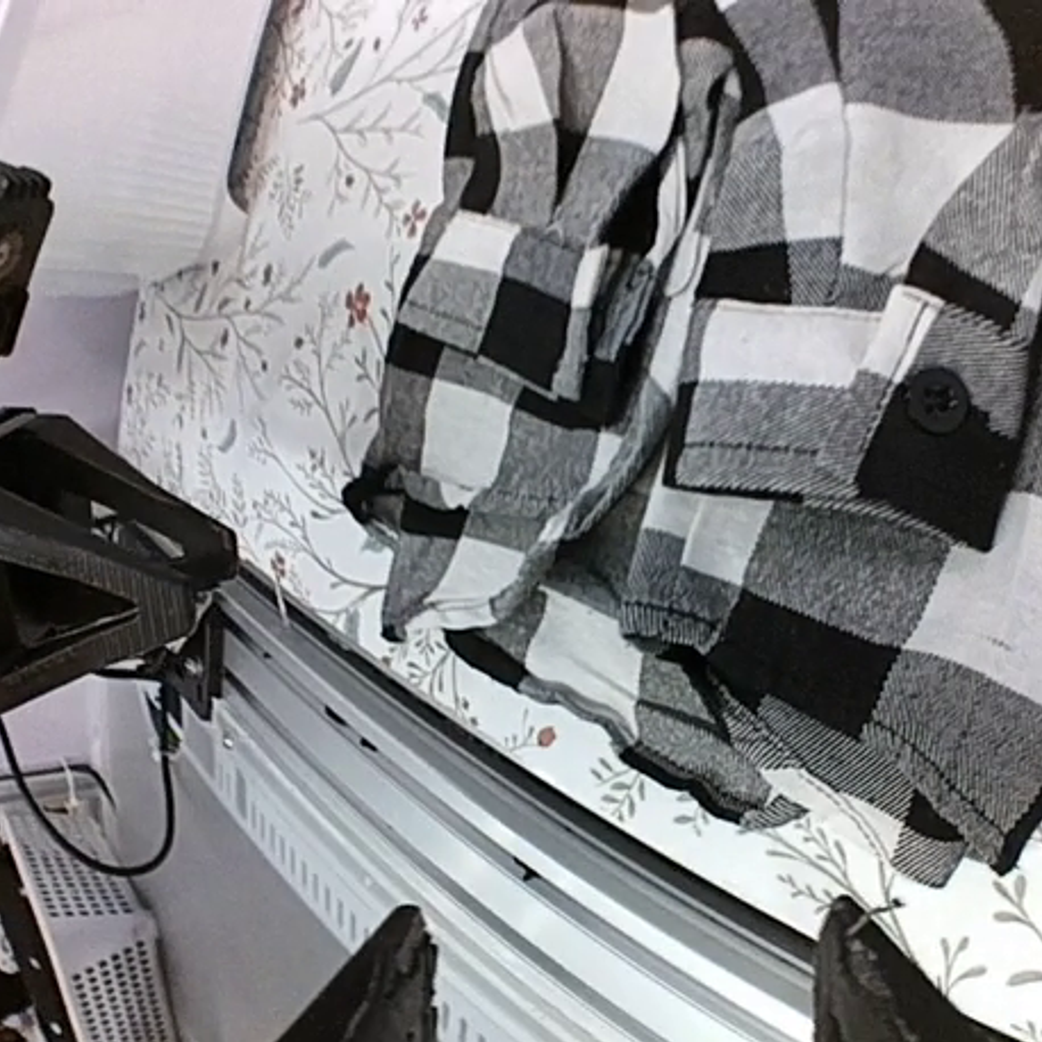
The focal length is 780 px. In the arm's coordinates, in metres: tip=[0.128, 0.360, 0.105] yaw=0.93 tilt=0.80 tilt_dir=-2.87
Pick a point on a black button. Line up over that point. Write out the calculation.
Black button: at (936, 392)
Going straight down, the gripper lands at: (845, 794)
Gap right in the picture ≈ 0.021 m
Gap up in the picture ≈ 0.079 m
Picture right, in the arm's axes = (cos(yaw), sin(yaw)) = (cos(0.93), sin(0.93)) = (0.598, 0.802)
Picture up, in the arm's axes = (-sin(yaw), cos(yaw)) = (-0.802, 0.598)
Move = gap right × picture right + gap up × picture up = 0.021 × (0.598, 0.802) + 0.079 × (-0.802, 0.598) = (-0.051, 0.064) m
Target = tip + move = (0.128, 0.360) + (-0.051, 0.064) = (0.077, 0.424) m
Length of the move = √((-0.051)² + 0.064²) = 0.082 m
Lined up before the move (within 0.02 m)? 0.082 ≥ 0.02, so no
